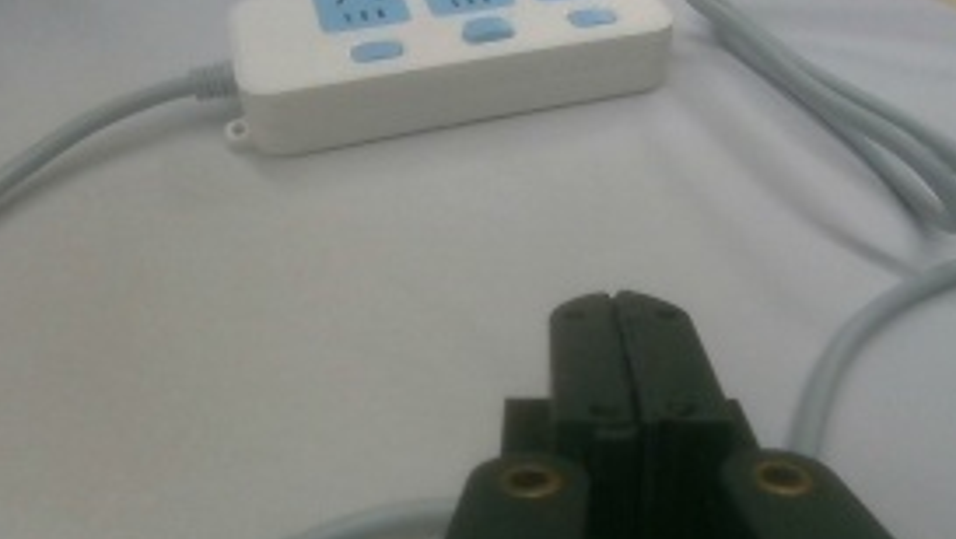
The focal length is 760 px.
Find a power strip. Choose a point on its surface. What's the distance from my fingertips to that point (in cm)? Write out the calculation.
Where the fingertips would meet: at (604, 362), depth ≈ 11.2 cm
Power strip: at (383, 57), depth ≈ 27.3 cm
Forward = object depth - fingertip depth = 27.3 - 11.2 = 16.1 cm
Right of the fingertips ≈ -6.7 cm
Down from the fingertips ≈ -9.8 cm
Distance = √(forward² + right² + down²) = √(16.1² + (-6.7)² + (-9.8)²) = 20.0 cm
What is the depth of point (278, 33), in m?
0.281
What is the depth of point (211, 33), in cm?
33.5
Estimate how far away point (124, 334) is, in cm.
22.7
